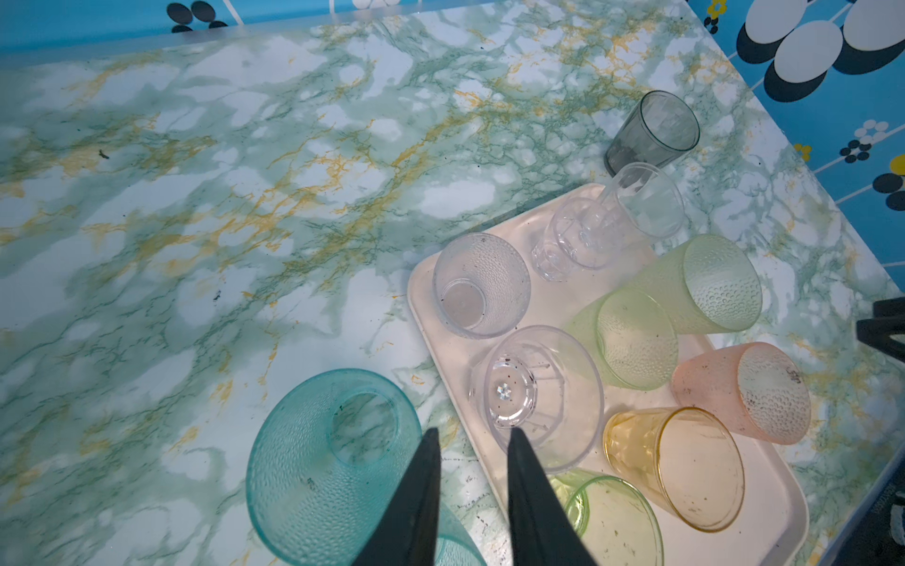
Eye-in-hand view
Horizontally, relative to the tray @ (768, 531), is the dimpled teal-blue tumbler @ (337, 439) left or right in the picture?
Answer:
Left
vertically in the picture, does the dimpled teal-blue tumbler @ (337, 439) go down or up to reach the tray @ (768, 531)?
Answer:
Down
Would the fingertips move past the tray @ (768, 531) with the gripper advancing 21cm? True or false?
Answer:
True
